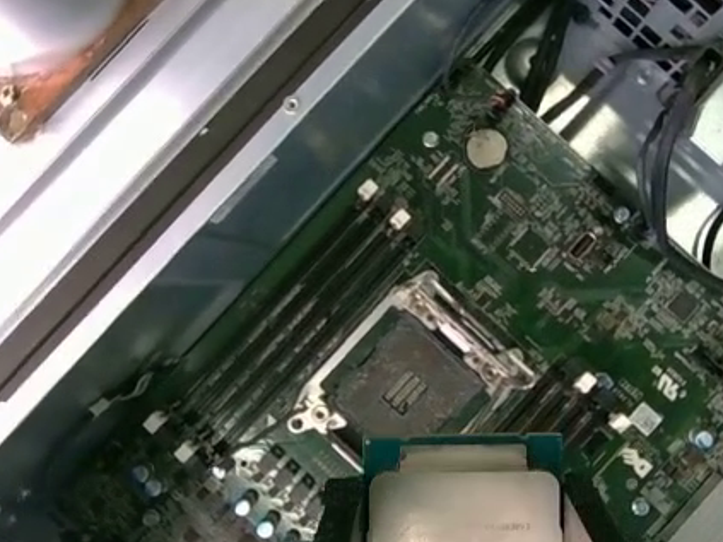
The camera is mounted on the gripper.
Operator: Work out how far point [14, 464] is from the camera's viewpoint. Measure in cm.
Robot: 26.6
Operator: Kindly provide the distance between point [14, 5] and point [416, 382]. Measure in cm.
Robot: 25.6
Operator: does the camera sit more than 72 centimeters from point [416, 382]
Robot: No.
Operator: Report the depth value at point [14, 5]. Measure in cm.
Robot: 32.0
